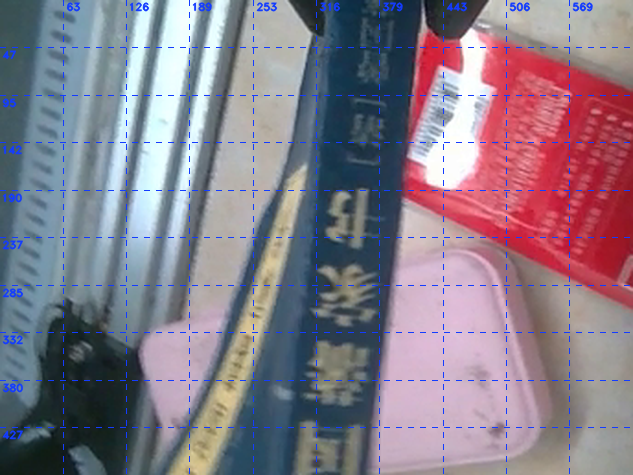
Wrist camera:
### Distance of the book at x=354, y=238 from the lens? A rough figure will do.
Roughly 73mm.

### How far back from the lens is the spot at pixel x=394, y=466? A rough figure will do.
Roughly 310mm.

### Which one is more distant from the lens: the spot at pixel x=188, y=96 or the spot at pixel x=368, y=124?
The spot at pixel x=188, y=96.

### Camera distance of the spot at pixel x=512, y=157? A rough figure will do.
Roughly 280mm.

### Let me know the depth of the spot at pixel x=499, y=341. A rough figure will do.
Roughly 277mm.

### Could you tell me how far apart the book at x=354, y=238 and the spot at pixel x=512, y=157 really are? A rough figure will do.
Roughly 222mm.

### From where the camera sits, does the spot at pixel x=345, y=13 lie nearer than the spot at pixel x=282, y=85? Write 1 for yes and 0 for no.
1

